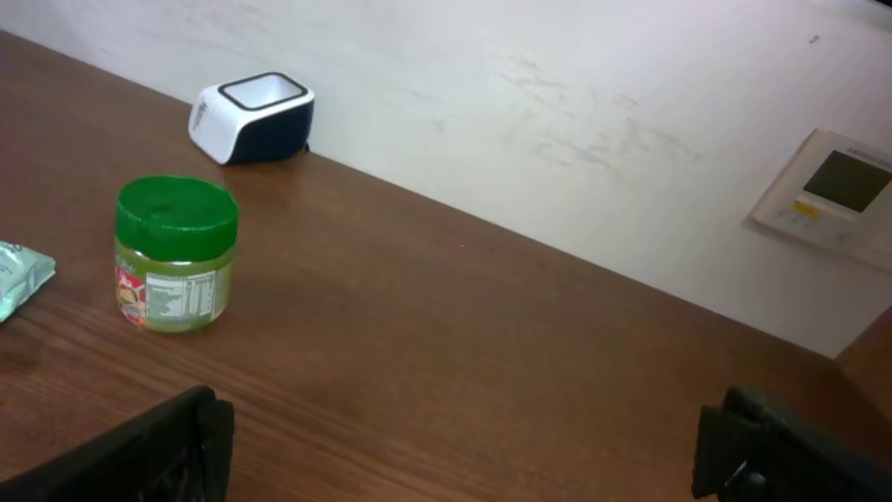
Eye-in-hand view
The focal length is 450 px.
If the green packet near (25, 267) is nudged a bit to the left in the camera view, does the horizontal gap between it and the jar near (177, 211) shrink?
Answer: no
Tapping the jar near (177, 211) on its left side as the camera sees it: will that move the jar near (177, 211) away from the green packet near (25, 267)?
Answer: yes
